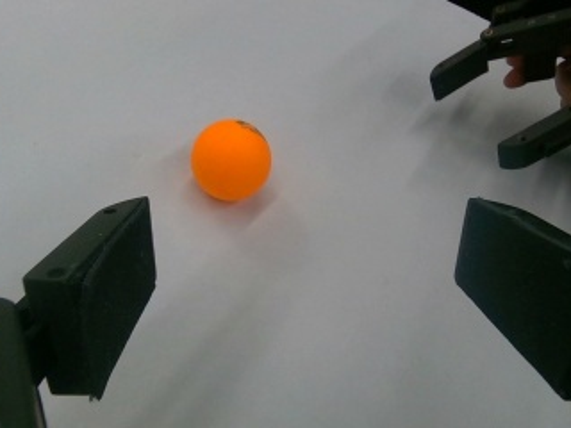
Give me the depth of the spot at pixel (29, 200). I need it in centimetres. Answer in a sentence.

The distance between the lens and the spot at pixel (29, 200) is 17.4 centimetres.

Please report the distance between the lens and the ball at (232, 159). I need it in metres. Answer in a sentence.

In this image, the depth of the ball at (232, 159) is roughly 0.179 metres.

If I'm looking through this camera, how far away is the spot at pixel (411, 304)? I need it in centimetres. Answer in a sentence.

The estimated depth of the spot at pixel (411, 304) from the camera is 19.6 centimetres.

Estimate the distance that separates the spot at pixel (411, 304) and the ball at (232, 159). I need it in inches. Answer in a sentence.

The spot at pixel (411, 304) and the ball at (232, 159) are 4.5 inches apart.

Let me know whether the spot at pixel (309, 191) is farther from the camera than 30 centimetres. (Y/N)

N

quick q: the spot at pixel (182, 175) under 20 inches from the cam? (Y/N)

Y

